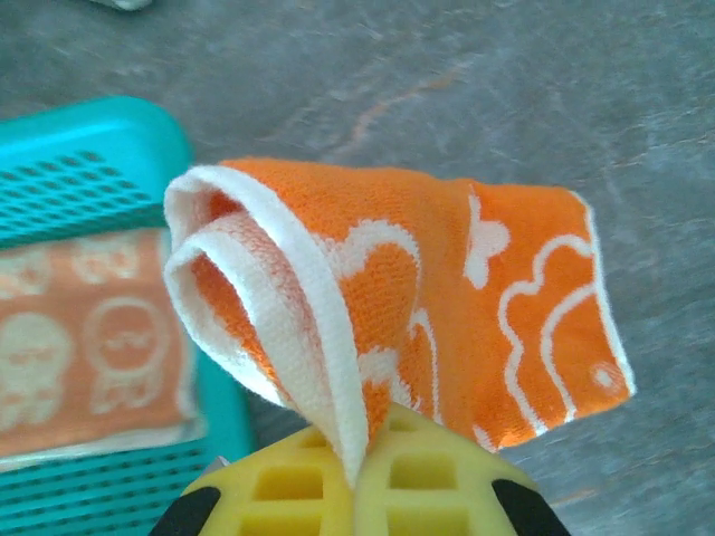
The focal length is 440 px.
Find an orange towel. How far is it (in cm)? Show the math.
Pixel: (97, 354)
Opposite edges: (75, 240), (102, 451)
Span in pixels = √((102 - 75)² + (451 - 240)²) = 213 px
Actual span ≈ 12.1 cm
Distance = focal length × actual span / span in pixels = 440 × 12.1 / 213 = 25.0 cm
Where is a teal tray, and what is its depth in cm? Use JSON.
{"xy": [87, 168], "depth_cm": 21.5}
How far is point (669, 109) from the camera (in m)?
0.270
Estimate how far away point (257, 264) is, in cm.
6.7
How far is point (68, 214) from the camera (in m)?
0.251
